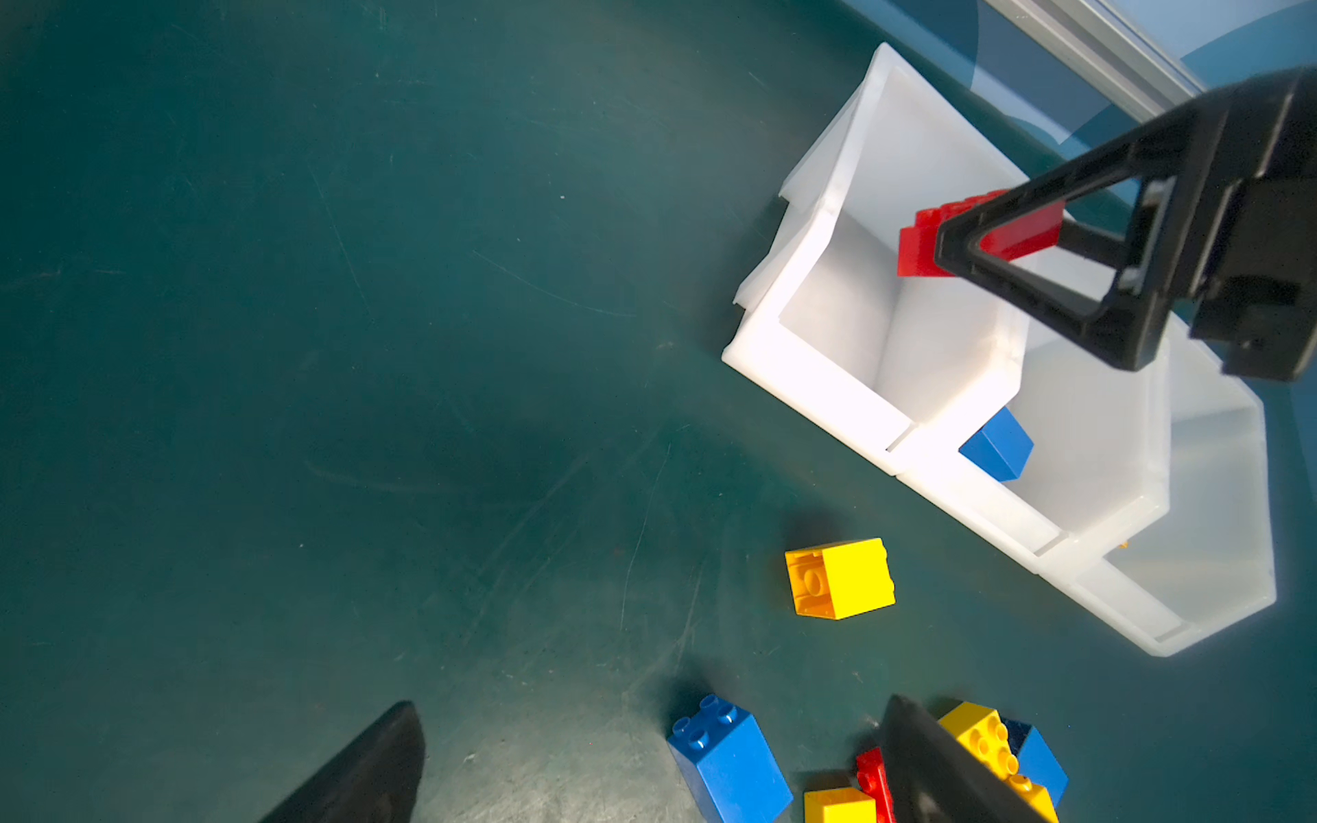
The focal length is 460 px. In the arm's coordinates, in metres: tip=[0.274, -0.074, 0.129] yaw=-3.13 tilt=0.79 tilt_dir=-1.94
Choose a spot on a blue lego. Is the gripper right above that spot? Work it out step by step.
Blue lego: at (720, 747)
Going straight down, the gripper lands at: (557, 618)
Offset right in the picture ≈ 0.063 m
Offset up in the picture ≈ -0.046 m
Picture right, in the arm's axes = (cos(yaw), sin(yaw)) = (cos(-3.13), sin(-3.13)) = (-1.000, -0.012)
Picture up, in the arm's axes = (-sin(yaw), cos(yaw)) = (0.012, -1.000)
Move = offset right · picture right + offset up · picture up = 0.063 · (-1.000, -0.012) + (-0.046) · (0.012, -1.000) = (-0.064, 0.045) m
New position = tip + move = (0.274, -0.074) + (-0.064, 0.045) = (0.210, -0.029) m
Length of the move = √((-0.064)² + 0.045²) = 0.078 m
Lined up (within 0.02 m)? 0.078 ≥ 0.02, so no
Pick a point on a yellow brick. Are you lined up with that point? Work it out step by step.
Yellow brick: at (976, 727)
Going straight down, the gripper lands at: (557, 618)
Offset right in the picture ≈ 0.225 m
Offset up in the picture ≈ -0.061 m
Picture right, in the arm's axes = (cos(yaw), sin(yaw)) = (cos(-3.13), sin(-3.13)) = (-1.000, -0.012)
Picture up, in the arm's axes = (-sin(yaw), cos(yaw)) = (0.012, -1.000)
Move = offset right · picture right + offset up · picture up = 0.225 · (-1.000, -0.012) + (-0.061) · (0.012, -1.000) = (-0.226, 0.058) m
New position = tip + move = (0.274, -0.074) + (-0.226, 0.058) = (0.048, -0.016) m
Length of the move = √((-0.226)² + 0.058²) = 0.233 m
Lined up (within 0.02 m)? 0.233 ≥ 0.02, so no
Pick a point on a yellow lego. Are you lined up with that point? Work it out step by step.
Yellow lego: at (839, 575)
Going straight down, the gripper lands at: (557, 618)
Offset right in the picture ≈ 0.131 m
Offset up in the picture ≈ 0.015 m
Picture right, in the arm's axes = (cos(yaw), sin(yaw)) = (cos(-3.13), sin(-3.13)) = (-1.000, -0.012)
Picture up, in the arm's axes = (-sin(yaw), cos(yaw)) = (0.012, -1.000)
Move = offset right · picture right + offset up · picture up = 0.131 · (-1.000, -0.012) + 0.015 · (0.012, -1.000) = (-0.131, -0.017) m
New position = tip + move = (0.274, -0.074) + (-0.131, -0.017) = (0.143, -0.091) m
Length of the move = √((-0.131)² + (-0.017)²) = 0.132 m
Lined up (within 0.02 m)? 0.132 ≥ 0.02, so no
